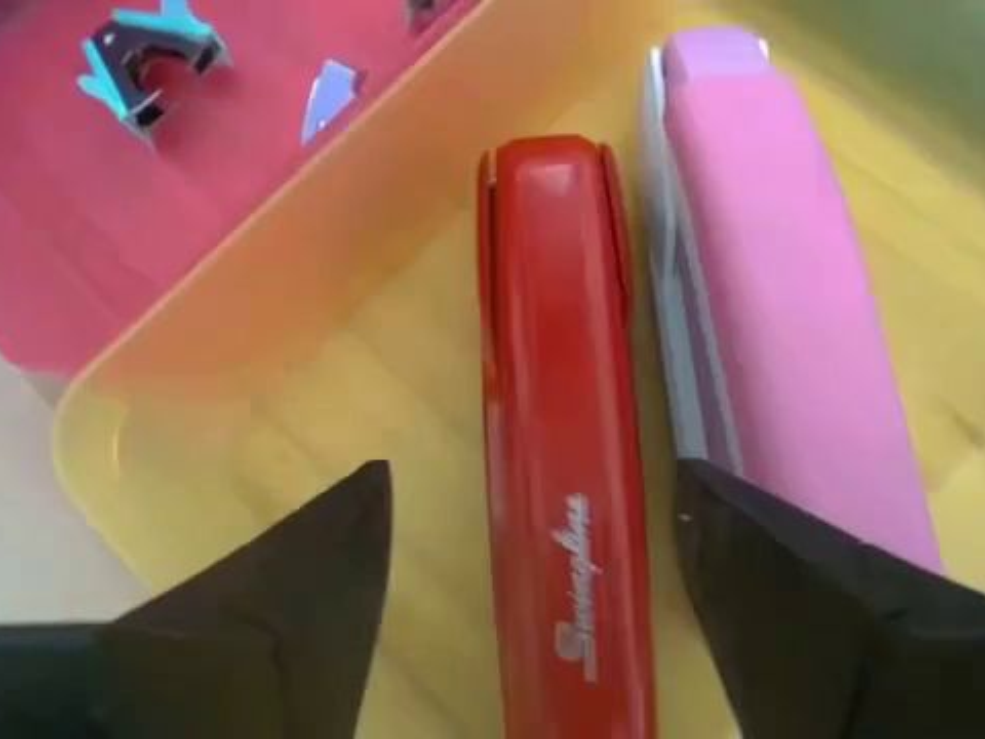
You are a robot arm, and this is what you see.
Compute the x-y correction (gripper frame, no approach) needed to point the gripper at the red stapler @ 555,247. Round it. Move 1 centimetre right and 3 centimetres up.
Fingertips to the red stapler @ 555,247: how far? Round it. Around 8 centimetres, I'd say.
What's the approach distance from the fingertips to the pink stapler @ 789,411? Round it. 3 centimetres in the pointing direction.
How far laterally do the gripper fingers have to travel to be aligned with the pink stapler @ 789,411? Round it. About 5 centimetres right, I think.
